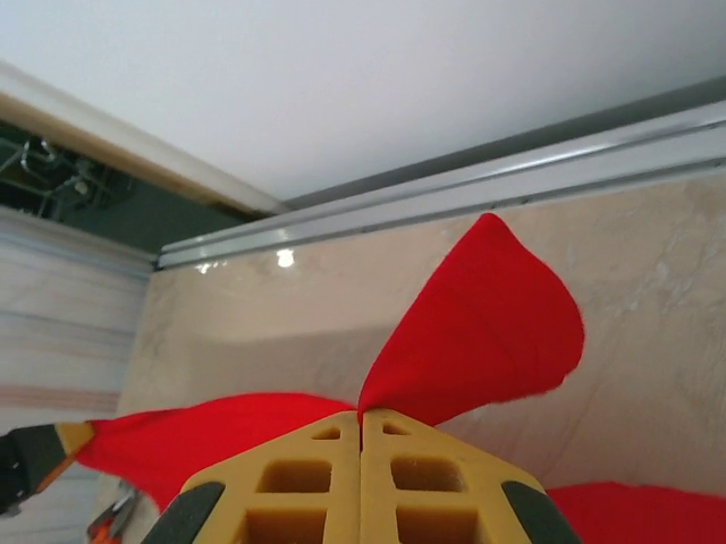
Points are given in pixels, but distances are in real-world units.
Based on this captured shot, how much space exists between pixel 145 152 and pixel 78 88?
120mm

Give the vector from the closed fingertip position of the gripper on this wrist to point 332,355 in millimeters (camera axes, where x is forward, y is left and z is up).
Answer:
(340, 27, -50)

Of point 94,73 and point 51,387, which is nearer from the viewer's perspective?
point 94,73

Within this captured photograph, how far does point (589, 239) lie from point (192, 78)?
366mm

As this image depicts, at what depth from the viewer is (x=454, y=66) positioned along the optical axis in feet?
1.149

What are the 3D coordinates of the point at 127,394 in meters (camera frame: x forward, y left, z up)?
(0.705, 0.370, -0.200)

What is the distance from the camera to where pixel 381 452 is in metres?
0.072

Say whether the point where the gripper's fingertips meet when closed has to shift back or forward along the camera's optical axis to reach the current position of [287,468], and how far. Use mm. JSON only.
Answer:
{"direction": "back", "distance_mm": 21}

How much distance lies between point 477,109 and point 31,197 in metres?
4.381

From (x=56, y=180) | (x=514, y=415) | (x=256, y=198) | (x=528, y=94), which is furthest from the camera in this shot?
(x=56, y=180)

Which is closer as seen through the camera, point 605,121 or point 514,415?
point 514,415

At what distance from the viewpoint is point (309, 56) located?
1.188ft

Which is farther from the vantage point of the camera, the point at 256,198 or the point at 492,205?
the point at 256,198

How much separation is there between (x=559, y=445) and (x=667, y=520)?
0.064 m

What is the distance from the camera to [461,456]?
0.071 metres

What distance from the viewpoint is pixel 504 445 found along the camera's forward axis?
305mm

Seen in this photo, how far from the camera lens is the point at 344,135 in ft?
1.544

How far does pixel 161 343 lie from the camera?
67.5 centimetres

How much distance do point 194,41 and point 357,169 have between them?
22.9cm

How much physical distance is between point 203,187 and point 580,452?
1.883ft

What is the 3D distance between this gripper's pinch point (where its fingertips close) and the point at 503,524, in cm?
4.3

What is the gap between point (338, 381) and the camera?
1.378 feet

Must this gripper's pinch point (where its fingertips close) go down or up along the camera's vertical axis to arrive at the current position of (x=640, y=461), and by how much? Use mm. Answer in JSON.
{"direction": "down", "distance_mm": 76}

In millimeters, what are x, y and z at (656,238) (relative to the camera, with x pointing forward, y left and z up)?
(279, -187, 19)

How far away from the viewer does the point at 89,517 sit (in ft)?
2.373

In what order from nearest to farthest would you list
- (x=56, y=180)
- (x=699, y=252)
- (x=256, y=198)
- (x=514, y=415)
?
(x=699, y=252)
(x=514, y=415)
(x=256, y=198)
(x=56, y=180)

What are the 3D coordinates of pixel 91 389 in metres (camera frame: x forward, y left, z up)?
(0.743, 0.451, -0.201)
